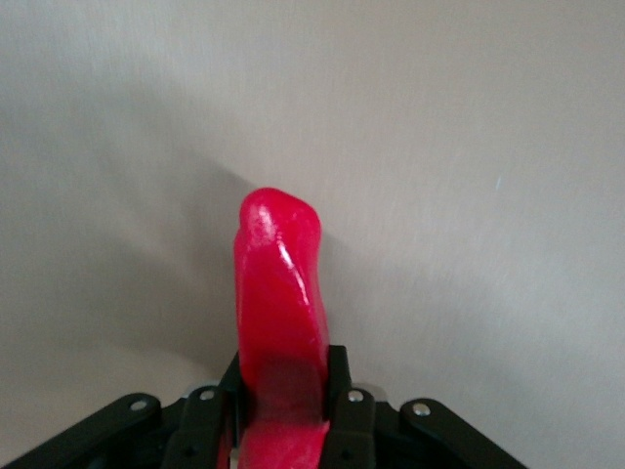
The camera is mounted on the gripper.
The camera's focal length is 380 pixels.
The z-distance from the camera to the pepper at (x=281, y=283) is 12.2 centimetres.
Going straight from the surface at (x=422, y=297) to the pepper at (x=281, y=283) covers 7.8 centimetres.
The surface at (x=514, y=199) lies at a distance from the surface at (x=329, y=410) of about 12.0 centimetres.
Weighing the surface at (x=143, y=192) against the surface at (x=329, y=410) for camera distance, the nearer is the surface at (x=329, y=410).
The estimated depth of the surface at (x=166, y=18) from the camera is 14.7 centimetres.
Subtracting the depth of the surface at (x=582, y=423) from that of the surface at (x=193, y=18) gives -3.9 centimetres.
